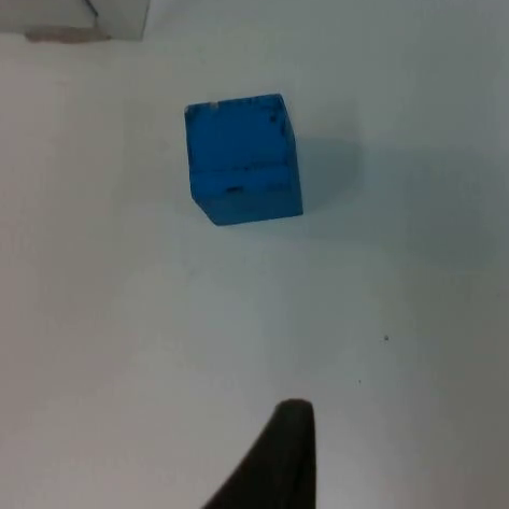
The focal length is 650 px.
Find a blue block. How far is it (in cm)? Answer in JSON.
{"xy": [240, 140], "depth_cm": 32.0}
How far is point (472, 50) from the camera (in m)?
0.385
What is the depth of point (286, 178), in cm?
31.5
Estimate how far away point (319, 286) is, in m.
0.355
